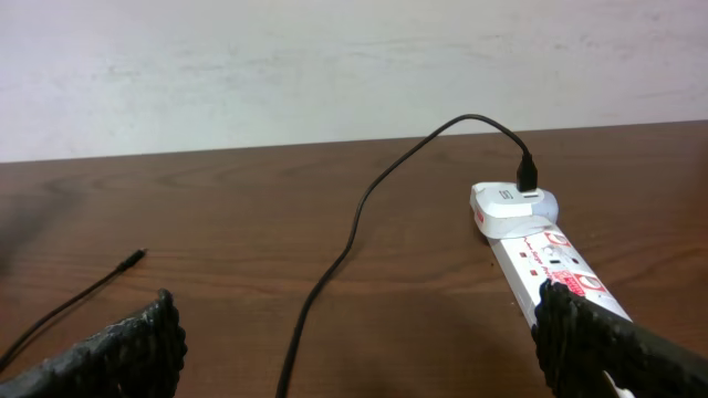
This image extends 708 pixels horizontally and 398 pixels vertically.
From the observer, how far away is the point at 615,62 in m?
0.523

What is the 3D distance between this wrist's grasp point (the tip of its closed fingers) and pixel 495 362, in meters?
0.207

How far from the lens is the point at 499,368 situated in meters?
0.250

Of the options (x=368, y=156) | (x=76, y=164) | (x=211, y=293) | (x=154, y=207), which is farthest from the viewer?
(x=76, y=164)

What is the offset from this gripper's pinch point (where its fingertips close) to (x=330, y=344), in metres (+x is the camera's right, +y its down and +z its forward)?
(-0.016, 0.080, 0.184)

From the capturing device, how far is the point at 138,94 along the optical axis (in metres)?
0.582

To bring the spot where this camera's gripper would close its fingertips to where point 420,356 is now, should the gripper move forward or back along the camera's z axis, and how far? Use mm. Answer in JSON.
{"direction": "forward", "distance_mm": 169}

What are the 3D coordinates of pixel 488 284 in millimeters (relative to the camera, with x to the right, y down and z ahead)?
(122, 77, 317)

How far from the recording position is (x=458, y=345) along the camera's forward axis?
26.8cm

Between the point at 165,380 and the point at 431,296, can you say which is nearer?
the point at 165,380

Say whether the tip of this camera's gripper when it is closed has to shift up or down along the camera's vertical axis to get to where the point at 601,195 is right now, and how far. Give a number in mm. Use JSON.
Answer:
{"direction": "up", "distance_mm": 37}

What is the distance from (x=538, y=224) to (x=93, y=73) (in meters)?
0.669

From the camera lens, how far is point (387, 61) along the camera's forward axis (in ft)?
1.758

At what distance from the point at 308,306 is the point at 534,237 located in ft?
0.699

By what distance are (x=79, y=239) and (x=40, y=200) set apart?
0.555 ft

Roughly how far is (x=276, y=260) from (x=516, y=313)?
8.89 inches

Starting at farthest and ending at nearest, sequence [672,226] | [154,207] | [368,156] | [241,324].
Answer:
[368,156] > [154,207] > [672,226] > [241,324]

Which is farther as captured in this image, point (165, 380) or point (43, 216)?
point (43, 216)

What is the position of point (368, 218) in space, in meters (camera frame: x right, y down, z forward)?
(0.021, 0.024, 0.417)

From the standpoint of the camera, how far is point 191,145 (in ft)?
2.048

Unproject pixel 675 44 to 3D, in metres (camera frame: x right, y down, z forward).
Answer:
(0.464, -0.218, 0.509)

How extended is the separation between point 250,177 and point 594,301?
1.431 ft

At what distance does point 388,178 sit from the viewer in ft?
1.615

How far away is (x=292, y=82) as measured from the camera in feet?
1.835

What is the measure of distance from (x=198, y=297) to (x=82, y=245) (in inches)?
7.75

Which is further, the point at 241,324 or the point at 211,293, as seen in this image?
the point at 211,293

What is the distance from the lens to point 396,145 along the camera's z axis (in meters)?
0.581
